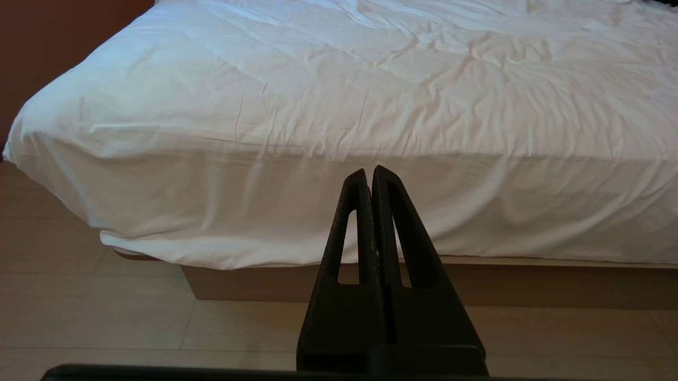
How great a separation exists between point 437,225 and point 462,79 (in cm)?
27.2

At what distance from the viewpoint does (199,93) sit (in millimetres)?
559

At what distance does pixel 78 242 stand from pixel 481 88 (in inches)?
48.26

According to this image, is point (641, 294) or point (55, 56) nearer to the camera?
point (641, 294)

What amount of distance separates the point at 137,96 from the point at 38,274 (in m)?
0.835

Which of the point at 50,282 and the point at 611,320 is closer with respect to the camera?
the point at 611,320

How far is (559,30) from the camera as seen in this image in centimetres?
85.5

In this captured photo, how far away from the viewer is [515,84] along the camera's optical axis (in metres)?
0.617

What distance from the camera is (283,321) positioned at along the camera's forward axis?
927 millimetres

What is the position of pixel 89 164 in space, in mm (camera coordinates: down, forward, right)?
(-49, 561, -393)

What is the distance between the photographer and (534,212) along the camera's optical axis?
1.885 feet

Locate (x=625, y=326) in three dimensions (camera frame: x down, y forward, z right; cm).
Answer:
(35.4, 92.3, 79.0)

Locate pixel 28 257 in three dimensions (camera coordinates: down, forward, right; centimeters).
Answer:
(19.2, 106.6, -93.1)

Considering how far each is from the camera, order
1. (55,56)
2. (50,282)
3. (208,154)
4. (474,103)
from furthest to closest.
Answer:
(55,56) > (50,282) > (474,103) > (208,154)

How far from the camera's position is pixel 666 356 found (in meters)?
0.873

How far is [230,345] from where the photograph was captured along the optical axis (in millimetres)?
882

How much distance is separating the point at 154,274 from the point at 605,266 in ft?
3.635

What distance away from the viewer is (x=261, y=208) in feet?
1.953

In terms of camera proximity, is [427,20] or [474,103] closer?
[474,103]

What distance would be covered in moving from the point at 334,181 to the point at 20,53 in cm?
156.7

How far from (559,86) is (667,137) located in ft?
0.587

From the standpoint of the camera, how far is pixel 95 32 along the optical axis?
1604 millimetres

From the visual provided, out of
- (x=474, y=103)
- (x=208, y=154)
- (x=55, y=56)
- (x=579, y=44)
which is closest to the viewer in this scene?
(x=208, y=154)
